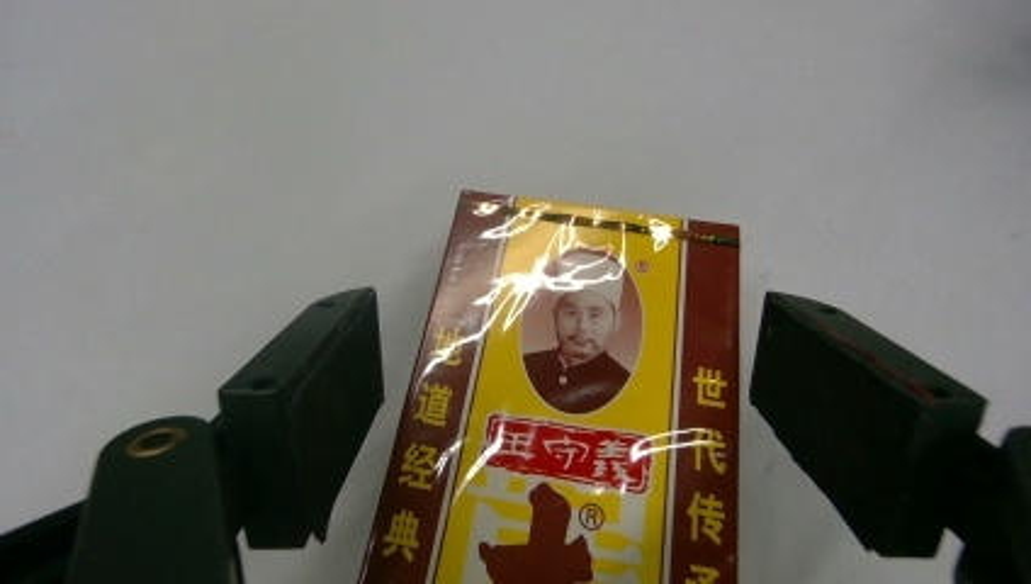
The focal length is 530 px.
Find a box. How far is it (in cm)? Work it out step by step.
Location: (560, 483)
Endpoints: (409, 388), (737, 388)
Size in pixels = 737 − 409 = 328 px
Actual size ≈ 5.8 cm
Depth = focal length × actual size / size in pixels = 530 × 5.8 / 328 = 9.4 cm
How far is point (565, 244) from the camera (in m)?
0.107
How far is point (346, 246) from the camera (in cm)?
13.6
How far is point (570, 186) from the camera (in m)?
0.142
